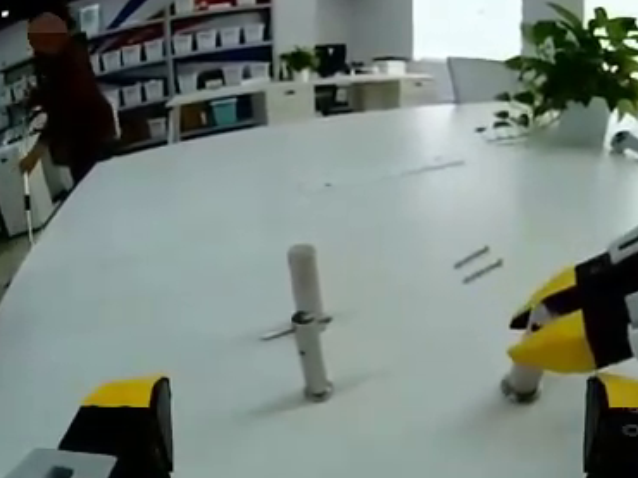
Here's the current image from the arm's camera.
**Question:** i need the depth for the spot at (440, 90)
I need it in m.
**Answer:** about 3.61m

**Question:** More than 0.29m between the camera and the spot at (433, 440)? (yes/no)
**Answer:** no

**Question:** Out of the spot at (297, 37) and the spot at (461, 54), which is closer in?
**Answer:** the spot at (461, 54)

**Question:** distance from camera to the spot at (178, 197), in m?
**Answer:** about 0.57m

